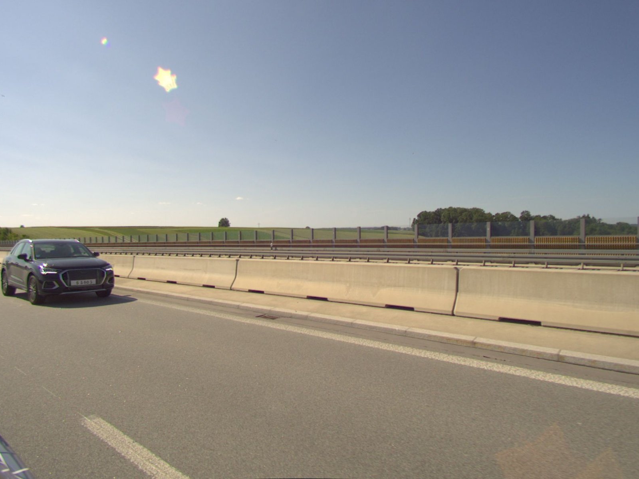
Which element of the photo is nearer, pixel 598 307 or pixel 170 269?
pixel 598 307

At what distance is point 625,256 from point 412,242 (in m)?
9.78

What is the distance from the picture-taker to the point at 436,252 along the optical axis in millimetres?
21228

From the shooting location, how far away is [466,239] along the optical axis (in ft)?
70.3

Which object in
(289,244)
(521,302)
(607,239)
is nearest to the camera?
(521,302)

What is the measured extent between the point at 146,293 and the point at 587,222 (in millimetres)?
18426

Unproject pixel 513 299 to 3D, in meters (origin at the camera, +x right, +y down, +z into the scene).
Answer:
(3.05, 0.92, 6.40)

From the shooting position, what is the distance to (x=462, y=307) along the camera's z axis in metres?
6.75

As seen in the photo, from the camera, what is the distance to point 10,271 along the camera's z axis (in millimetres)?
11834

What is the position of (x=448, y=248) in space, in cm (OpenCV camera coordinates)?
(702, 49, 2210)

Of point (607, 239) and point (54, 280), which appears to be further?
point (607, 239)

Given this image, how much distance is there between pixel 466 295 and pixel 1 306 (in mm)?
10655

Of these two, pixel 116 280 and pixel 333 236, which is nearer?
pixel 116 280

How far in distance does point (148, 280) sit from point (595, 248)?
18.5 metres

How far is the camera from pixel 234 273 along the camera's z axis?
10770 millimetres

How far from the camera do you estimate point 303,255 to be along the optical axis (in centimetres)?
2693

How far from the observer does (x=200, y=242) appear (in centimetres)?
3729

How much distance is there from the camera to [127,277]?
14399mm

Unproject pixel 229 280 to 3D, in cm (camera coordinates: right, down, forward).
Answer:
(-249, 109, 1085)

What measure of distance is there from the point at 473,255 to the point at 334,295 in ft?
44.2

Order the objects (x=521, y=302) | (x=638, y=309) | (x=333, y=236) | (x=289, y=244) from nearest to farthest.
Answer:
(x=638, y=309) → (x=521, y=302) → (x=333, y=236) → (x=289, y=244)

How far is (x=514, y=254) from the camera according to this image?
18.9 m

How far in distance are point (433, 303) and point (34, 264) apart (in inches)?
477
